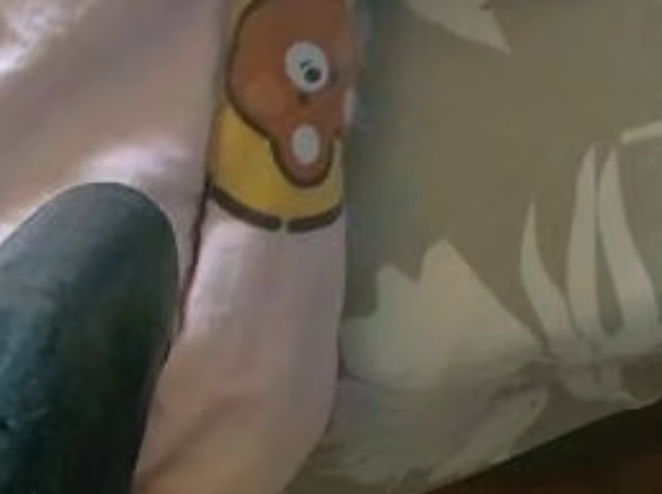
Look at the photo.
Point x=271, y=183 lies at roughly 25.0 cm from the camera.
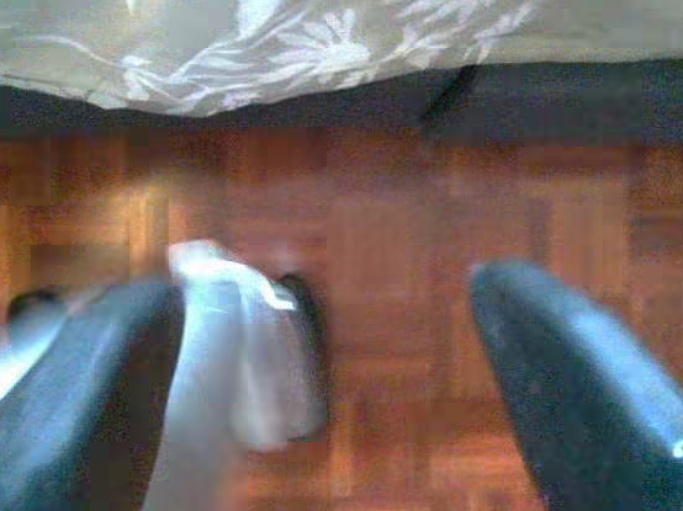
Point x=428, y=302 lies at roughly 66.5 cm from the camera.
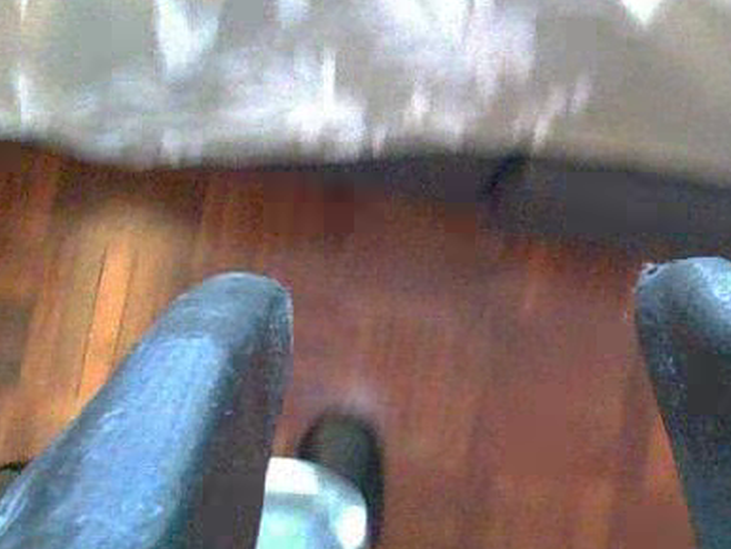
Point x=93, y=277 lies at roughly 70.1 cm from the camera.
